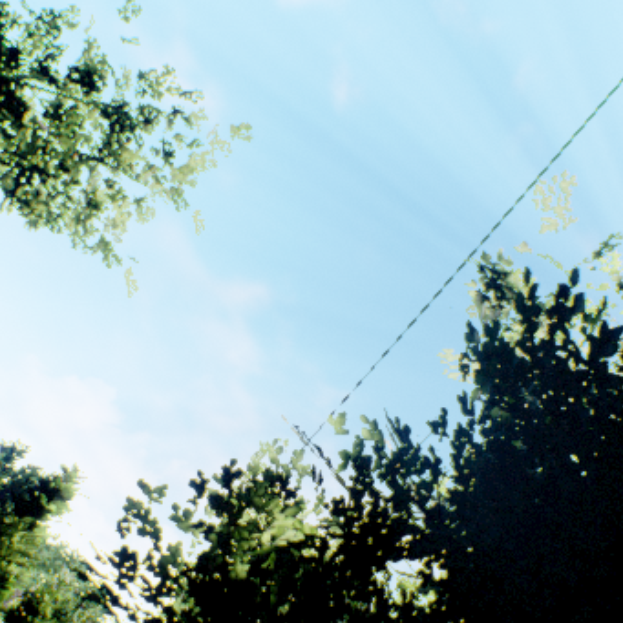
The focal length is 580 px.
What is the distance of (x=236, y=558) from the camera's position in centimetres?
289

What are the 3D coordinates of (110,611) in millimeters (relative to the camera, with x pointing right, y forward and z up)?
(-881, 2365, -1320)

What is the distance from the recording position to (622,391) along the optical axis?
3.51m

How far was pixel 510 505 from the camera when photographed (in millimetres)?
3104

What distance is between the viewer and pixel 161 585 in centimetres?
272

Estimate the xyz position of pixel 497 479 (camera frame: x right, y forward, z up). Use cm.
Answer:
(104, 316, -95)

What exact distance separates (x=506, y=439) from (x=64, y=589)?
3150 inches

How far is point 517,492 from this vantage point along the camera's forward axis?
9.57 feet

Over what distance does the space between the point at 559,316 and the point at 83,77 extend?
18.2m

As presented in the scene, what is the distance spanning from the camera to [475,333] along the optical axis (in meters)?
3.62

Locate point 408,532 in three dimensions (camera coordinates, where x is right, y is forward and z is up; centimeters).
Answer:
(53, 306, -122)

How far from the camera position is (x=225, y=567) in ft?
9.98

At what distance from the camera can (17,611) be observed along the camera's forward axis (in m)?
41.6

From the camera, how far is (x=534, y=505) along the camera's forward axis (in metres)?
2.84

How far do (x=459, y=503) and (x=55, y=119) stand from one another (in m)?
16.6

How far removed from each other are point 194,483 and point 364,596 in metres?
1.07

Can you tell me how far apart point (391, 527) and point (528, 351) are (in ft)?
3.91
